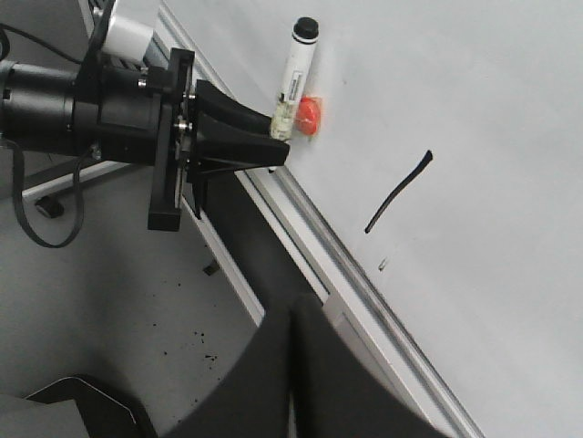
Compare the depth of the surface at 178,27 and the surface at 159,407. Which is farther? Answer: The surface at 159,407.
How much more depth does the surface at 212,296 have than the surface at 567,403? Answer: Approximately 0.975 metres.
how far is the surface at 159,407 from the surface at 192,274 in real life Answer: Approximately 0.336 metres.
Using depth, how far is the surface at 212,296 from the surface at 381,221? Answer: Approximately 0.969 metres.
Pick the farther one: the surface at 264,88 or the surface at 192,274. Answer: The surface at 192,274.
Straight-line distance, the surface at 567,403 to the surface at 264,88? Answer: Approximately 0.286 metres.
